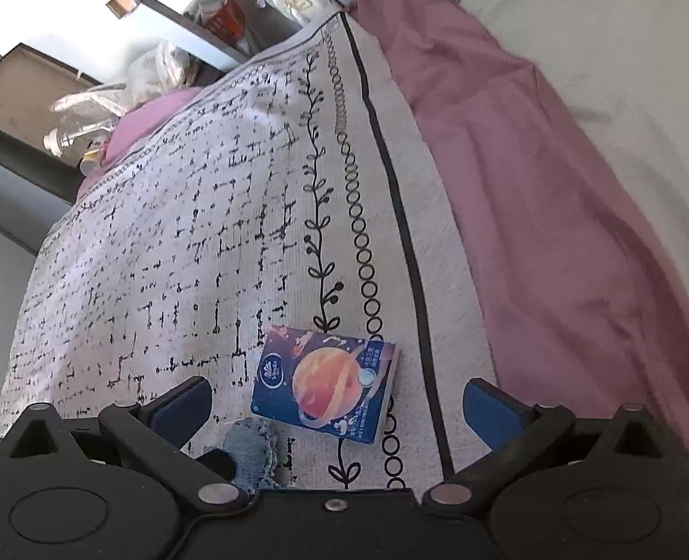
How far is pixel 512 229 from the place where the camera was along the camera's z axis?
184 mm

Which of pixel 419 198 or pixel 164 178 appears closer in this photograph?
pixel 419 198

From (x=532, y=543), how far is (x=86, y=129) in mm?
1026

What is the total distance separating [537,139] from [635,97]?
12.1 cm

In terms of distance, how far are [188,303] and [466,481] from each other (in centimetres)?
27.4

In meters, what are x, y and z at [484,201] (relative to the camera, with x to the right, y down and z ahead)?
(0.077, -0.043, 0.204)

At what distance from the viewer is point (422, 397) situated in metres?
0.187

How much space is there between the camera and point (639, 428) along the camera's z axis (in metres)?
0.067

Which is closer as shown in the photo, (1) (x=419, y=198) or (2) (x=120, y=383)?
(1) (x=419, y=198)

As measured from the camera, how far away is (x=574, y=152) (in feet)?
0.549

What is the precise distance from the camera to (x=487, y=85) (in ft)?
0.744

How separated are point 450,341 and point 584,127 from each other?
6.61 inches

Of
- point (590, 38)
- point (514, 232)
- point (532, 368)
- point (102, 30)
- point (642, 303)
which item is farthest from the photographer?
point (102, 30)

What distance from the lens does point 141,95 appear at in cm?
67.2

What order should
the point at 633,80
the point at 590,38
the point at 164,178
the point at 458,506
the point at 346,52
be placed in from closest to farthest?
the point at 458,506 → the point at 633,80 → the point at 590,38 → the point at 346,52 → the point at 164,178

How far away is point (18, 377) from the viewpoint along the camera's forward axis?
18.53 inches

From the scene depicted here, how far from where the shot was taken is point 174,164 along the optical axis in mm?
441

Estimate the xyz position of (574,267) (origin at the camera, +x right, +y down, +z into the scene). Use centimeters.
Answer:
(10.0, -0.6, 15.2)

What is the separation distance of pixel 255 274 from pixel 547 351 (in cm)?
19.6

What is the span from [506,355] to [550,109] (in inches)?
5.46

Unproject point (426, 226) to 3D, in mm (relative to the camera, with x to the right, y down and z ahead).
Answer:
(49, -32, 231)

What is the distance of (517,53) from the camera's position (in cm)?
26.7

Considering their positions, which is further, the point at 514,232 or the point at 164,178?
the point at 164,178
